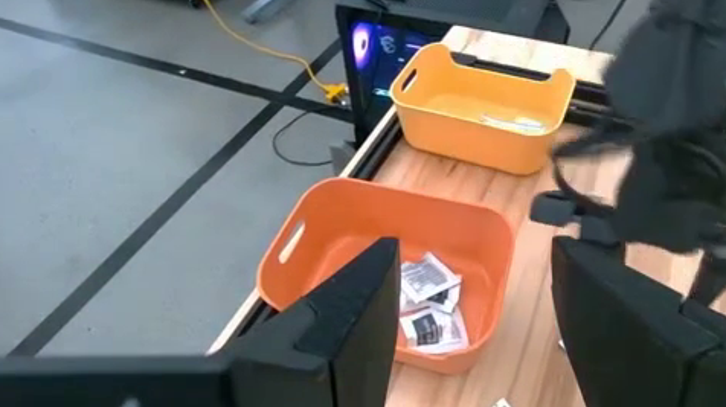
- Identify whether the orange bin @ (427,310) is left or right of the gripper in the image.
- Left
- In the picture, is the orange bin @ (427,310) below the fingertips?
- Yes
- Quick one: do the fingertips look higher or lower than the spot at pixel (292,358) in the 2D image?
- Higher
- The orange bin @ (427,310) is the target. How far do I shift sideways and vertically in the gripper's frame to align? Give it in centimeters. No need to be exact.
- 2 cm to the left, then 22 cm down
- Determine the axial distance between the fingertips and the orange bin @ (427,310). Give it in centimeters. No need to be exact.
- Around 29 cm
